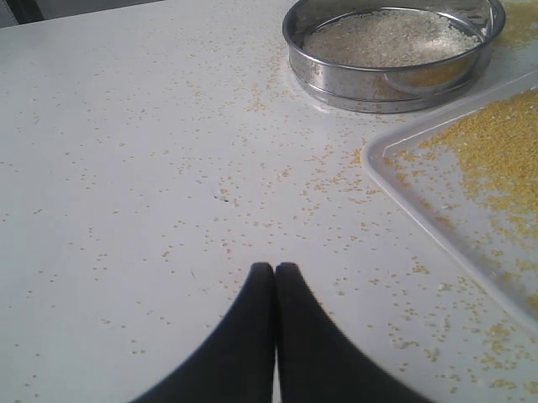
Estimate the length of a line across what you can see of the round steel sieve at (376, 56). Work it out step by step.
True size ≈ 17.8 cm
Opposite edges: (289, 56), (490, 56)
Size in the image = 490 - 289 = 201 px
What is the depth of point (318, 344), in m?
0.076
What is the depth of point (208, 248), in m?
0.294
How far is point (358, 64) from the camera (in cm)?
42.0
